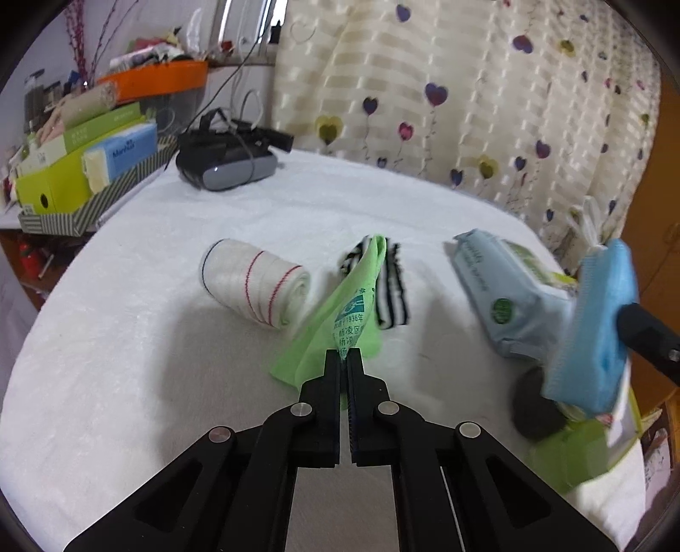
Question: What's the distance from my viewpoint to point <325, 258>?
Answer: ~24.6 cm

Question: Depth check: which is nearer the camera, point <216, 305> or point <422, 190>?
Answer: point <216, 305>

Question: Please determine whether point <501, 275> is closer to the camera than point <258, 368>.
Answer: no

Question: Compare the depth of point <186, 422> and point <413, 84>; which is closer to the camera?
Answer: point <186, 422>

